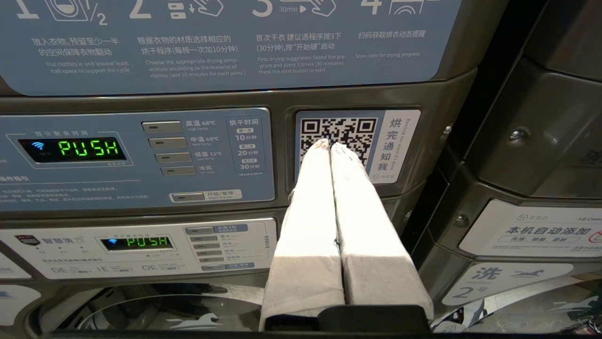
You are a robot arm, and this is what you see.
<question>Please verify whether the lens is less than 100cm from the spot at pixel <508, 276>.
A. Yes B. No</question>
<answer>A. Yes</answer>
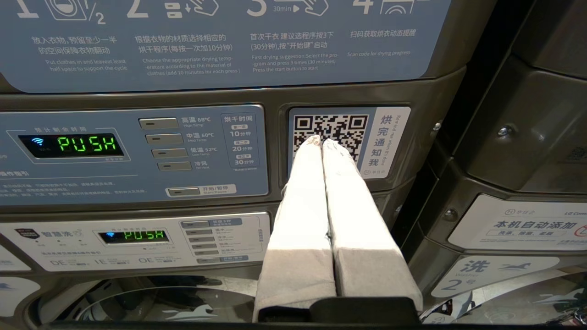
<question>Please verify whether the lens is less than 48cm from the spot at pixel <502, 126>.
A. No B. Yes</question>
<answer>B. Yes</answer>
